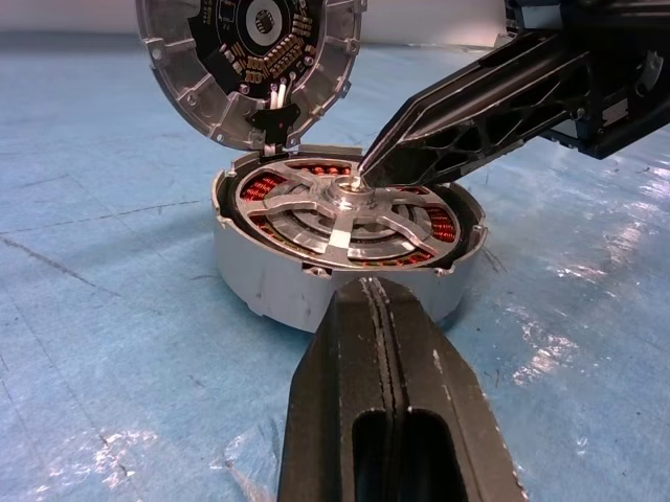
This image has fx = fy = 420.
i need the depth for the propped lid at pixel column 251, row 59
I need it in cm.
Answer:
15.1 cm.
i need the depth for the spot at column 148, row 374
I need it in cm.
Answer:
11.4 cm.
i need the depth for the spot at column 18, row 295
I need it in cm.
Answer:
13.1 cm.
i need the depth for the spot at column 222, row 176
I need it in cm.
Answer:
14.5 cm.
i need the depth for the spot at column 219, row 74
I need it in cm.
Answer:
14.4 cm.
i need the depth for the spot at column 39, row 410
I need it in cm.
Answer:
10.1 cm.
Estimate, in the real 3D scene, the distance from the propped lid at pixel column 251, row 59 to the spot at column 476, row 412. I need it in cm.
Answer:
14.0 cm.
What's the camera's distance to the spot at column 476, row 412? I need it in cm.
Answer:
6.1 cm.
